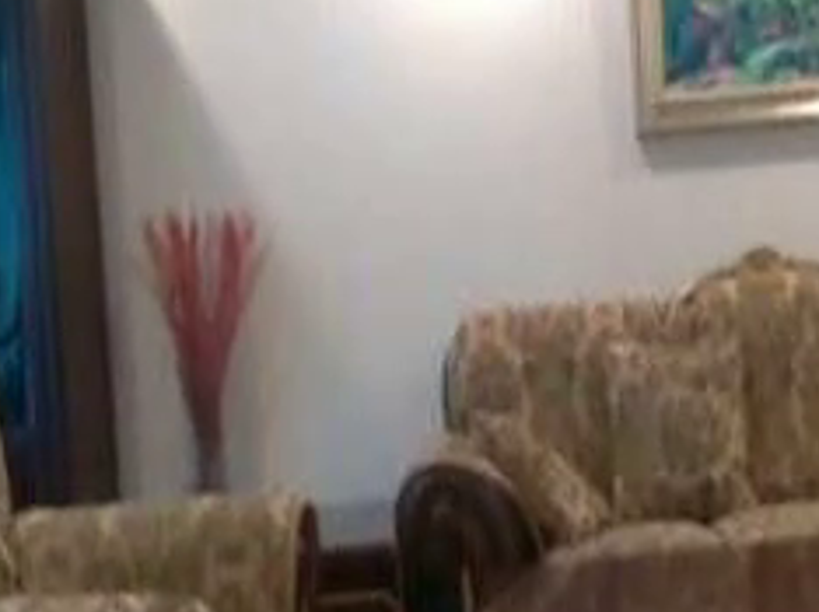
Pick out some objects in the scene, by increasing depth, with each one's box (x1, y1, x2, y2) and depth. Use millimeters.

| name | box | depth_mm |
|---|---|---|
| patterned throw pillow | [472, 416, 609, 546] | 2958 |
| patterned throw pillow | [609, 332, 756, 521] | 3289 |
| red decorative branches | [144, 213, 266, 493] | 3610 |

